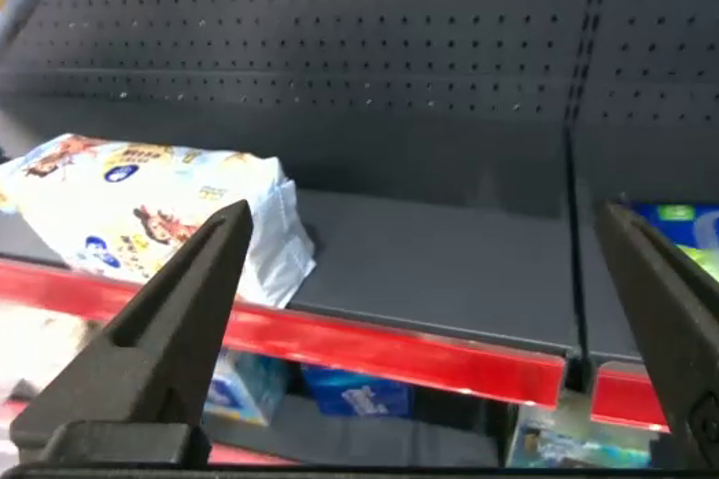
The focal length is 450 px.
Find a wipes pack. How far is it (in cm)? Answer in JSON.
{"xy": [115, 199], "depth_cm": 30.2}
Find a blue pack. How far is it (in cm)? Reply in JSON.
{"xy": [350, 394], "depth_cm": 61.9}
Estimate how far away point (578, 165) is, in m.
0.444
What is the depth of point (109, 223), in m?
0.314
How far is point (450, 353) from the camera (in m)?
0.315
